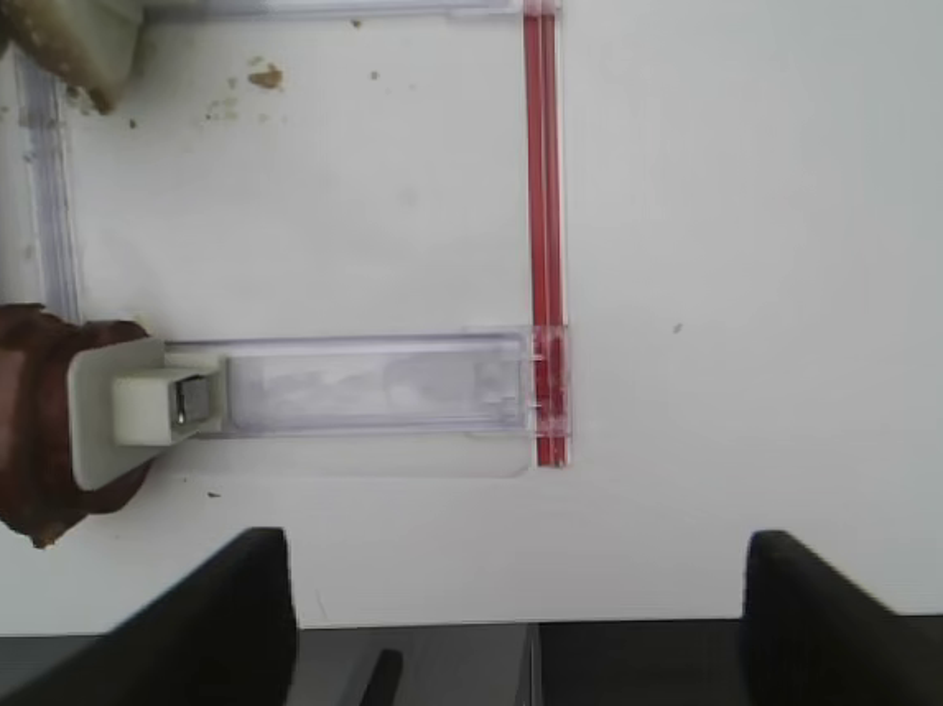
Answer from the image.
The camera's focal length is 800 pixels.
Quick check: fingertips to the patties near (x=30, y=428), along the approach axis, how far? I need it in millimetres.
Approximately 99 mm.
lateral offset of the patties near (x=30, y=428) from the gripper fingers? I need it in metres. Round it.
0.13 m to the left, roughly.
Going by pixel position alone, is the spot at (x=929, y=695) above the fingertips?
No.
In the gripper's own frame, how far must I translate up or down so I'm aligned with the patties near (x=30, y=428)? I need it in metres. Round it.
Go 0.02 m down.
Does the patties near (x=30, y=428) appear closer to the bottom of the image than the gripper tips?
No.
